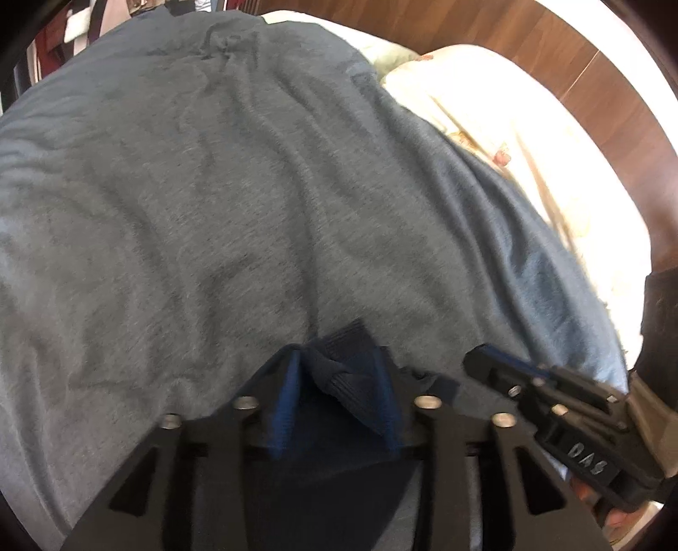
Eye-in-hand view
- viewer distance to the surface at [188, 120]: 195 mm
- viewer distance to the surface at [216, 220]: 159 mm
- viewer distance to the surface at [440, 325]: 181 mm
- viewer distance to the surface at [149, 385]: 114 mm
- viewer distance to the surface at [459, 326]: 186 mm
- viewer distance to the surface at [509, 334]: 196 mm
